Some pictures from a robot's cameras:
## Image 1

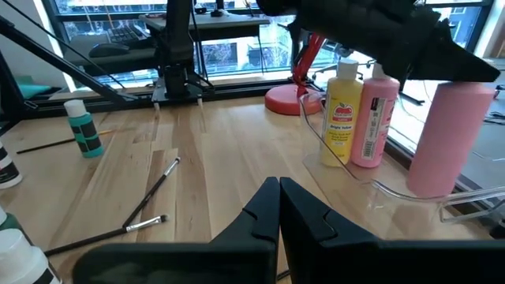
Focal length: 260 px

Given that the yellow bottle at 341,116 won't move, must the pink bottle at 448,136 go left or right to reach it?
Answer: left
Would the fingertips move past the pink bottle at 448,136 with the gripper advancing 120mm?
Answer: no
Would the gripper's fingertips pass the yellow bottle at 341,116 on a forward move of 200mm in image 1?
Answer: no
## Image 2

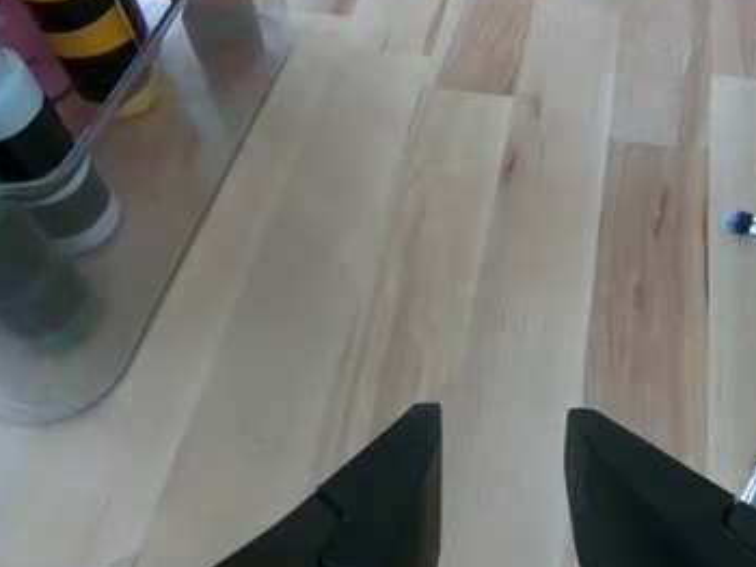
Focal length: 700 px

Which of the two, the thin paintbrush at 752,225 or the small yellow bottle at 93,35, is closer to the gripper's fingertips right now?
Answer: thin paintbrush
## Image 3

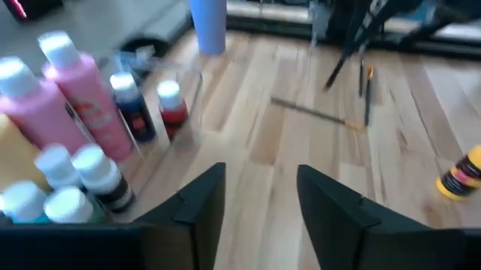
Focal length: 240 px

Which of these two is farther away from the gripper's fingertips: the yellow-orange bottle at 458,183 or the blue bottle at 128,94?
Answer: yellow-orange bottle
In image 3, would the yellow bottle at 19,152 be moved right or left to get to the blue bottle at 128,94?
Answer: right
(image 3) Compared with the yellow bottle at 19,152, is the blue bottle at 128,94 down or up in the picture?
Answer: up
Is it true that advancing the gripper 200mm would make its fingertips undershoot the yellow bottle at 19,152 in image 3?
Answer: no
